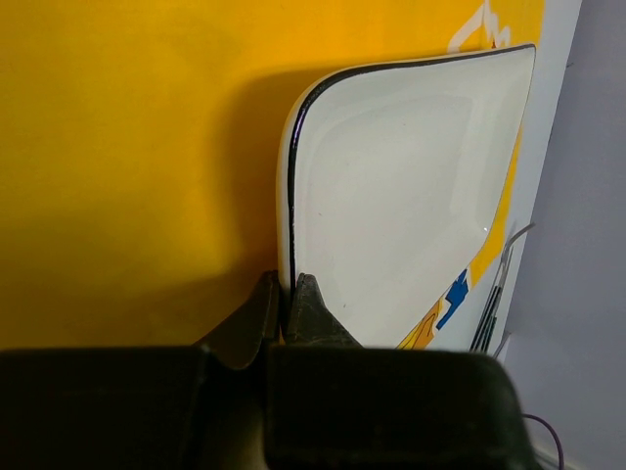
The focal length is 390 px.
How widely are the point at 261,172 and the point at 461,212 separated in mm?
223

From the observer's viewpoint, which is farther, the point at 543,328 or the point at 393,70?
the point at 543,328

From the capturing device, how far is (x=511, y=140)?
0.355 m

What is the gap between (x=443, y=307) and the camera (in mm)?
371

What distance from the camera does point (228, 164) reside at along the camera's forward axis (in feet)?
0.420

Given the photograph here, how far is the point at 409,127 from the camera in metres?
0.206

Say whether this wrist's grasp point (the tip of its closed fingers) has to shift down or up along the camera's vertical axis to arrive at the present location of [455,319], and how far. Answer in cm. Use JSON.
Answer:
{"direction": "down", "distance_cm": 7.3}

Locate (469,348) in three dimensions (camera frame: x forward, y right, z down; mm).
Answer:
(537, 231, 154)

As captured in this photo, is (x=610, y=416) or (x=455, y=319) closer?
(x=455, y=319)

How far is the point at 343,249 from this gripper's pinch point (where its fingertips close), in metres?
0.047

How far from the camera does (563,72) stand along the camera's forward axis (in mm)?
512

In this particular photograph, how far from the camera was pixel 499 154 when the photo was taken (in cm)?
33.9

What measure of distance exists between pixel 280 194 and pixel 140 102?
4.9cm

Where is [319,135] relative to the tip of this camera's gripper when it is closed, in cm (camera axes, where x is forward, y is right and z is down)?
(0.0, 1.1, -5.7)

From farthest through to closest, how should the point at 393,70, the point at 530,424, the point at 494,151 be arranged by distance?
the point at 530,424 → the point at 494,151 → the point at 393,70

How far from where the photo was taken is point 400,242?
240 millimetres

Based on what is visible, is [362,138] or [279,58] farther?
[362,138]

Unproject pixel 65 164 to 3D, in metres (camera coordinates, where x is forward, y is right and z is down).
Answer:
(0.092, -0.058, -0.018)

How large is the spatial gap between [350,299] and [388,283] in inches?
1.76

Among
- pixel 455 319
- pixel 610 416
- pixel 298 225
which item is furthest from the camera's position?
pixel 610 416

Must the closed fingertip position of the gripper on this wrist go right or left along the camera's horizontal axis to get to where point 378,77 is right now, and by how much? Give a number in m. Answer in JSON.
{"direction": "right", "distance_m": 0.036}

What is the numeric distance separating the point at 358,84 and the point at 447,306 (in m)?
0.291

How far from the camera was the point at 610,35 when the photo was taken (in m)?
0.504

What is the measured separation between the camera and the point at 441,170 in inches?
10.11

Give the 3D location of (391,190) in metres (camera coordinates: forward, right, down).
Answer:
(0.211, 0.047, -0.027)

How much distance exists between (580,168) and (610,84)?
0.122m

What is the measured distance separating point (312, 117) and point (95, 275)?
0.283 ft
